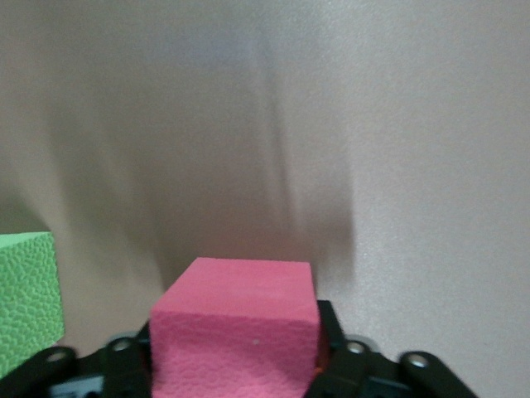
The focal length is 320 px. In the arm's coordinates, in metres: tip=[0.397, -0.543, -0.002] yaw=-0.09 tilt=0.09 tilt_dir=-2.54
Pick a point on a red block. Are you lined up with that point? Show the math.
Red block: pixel (235, 332)
Where the gripper would land: (247, 324)
Error right in the image ≈ 0.003 m
Error up in the image ≈ 0.023 m, after correcting for the viewing angle (in raw pixels, the point is below the landing spot)
Image right, in the arm's axes = (cos(yaw), sin(yaw)) = (cos(-0.09), sin(-0.09)) = (0.996, -0.090)
Image up, in the arm's axes = (-sin(yaw), cos(yaw)) = (0.090, 0.996)
Move = error right × image right + error up × image up = 0.003 × (0.996, -0.090) + 0.023 × (0.090, 0.996) = (0.005, 0.023) m
New position = tip + move = (0.397, -0.543) + (0.005, 0.023) = (0.402, -0.520) m
Distance to move = √(0.005² + 0.023²) = 0.024 m
Lined up (within 0.02 m)? 0.024 ≥ 0.02, so no
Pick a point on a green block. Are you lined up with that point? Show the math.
Green block: pixel (25, 298)
Where the gripper would land: (247, 324)
Error right in the image ≈ -0.107 m
Error up in the image ≈ 0.018 m
Image right, in the arm's axes = (cos(yaw), sin(yaw)) = (cos(-0.09), sin(-0.09)) = (0.996, -0.090)
Image up, in the arm's axes = (-sin(yaw), cos(yaw)) = (0.090, 0.996)
Move = error right × image right + error up × image up = -0.107 × (0.996, -0.090) + 0.018 × (0.090, 0.996) = (-0.105, 0.028) m
New position = tip + move = (0.397, -0.543) + (-0.105, 0.028) = (0.292, -0.515) m
Distance to move = √((-0.105)² + 0.028²) = 0.109 m
Lined up (within 0.02 m)? 0.109 ≥ 0.02, so no
